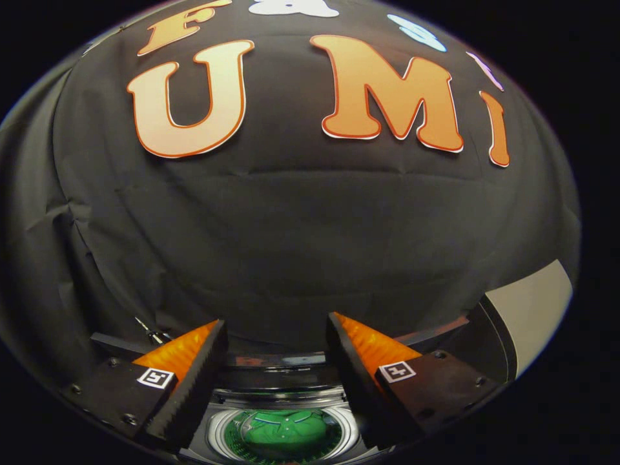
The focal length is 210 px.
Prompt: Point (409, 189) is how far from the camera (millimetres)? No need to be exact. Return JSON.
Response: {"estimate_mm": 419}

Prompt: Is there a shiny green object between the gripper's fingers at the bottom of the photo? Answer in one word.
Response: Yes

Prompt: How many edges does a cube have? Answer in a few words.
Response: 12 edges

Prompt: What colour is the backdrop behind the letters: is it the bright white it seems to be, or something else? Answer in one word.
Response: Black

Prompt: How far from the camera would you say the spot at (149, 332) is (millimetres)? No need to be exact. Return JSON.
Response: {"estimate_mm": 557}

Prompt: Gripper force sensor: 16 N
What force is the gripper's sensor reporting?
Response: 16 N

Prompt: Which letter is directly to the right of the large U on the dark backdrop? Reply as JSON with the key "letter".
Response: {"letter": "M"}

